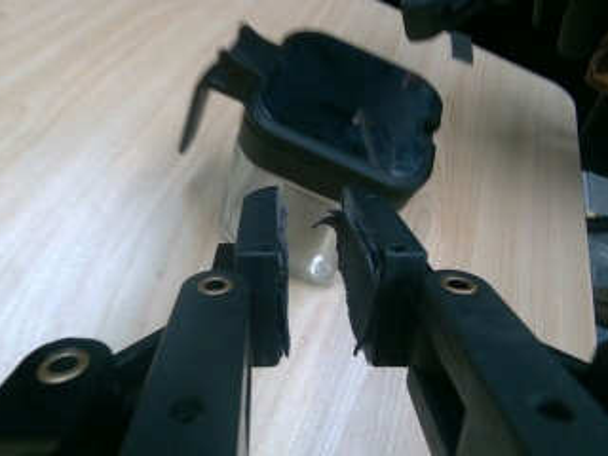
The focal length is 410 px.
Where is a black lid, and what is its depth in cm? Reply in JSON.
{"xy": [341, 122], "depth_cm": 15.3}
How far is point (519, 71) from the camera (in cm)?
38.6
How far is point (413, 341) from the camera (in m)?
0.079
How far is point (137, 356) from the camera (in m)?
0.065
